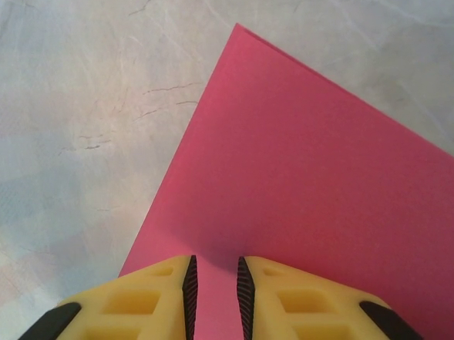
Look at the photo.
### How far into the scene is the pink sheet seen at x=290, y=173, counting from the camera? Use a full sentence.
From the lens, the pink sheet is about 7.8 cm away.

### How far apart sideways are the gripper tips and the pink sheet, and in what direction? Use a full sentence.
To be in line with the pink sheet, the fingertips should slide 1.8 cm right.

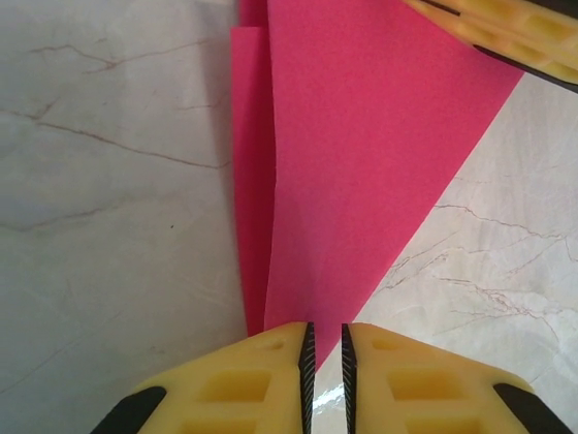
### How far into the scene is the pink sheet seen at x=384, y=104, counting from the camera? Use a full sentence.
From the lens, the pink sheet seen at x=384, y=104 is about 9.9 cm away.

### How far apart sideways are the gripper tips and the pink sheet seen at x=384, y=104, and in what direction? Use a full sentence.
To be in line with the pink sheet seen at x=384, y=104, the fingertips should slide 1.4 cm right.

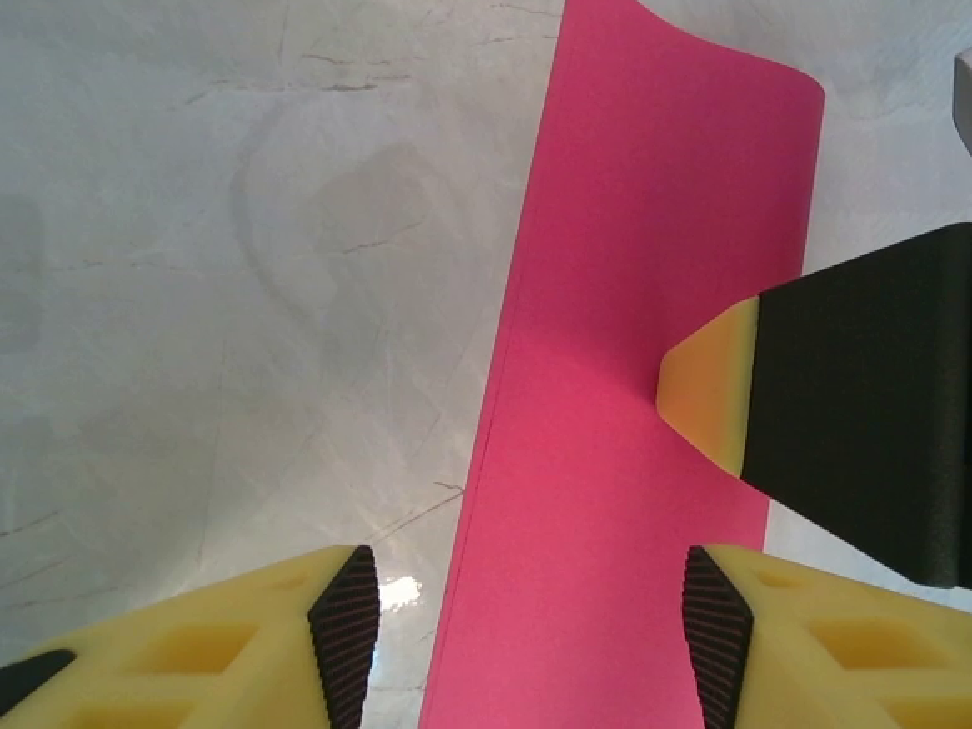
### How far into the scene is the pink sheet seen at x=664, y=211, counting from the camera? Use a full sentence.
From the lens, the pink sheet is about 17.4 cm away.

### How far apart sideways are the gripper tips and the pink sheet, and in what direction? Use a full sentence.
To be in line with the pink sheet, the fingertips should slide 3.7 cm right.

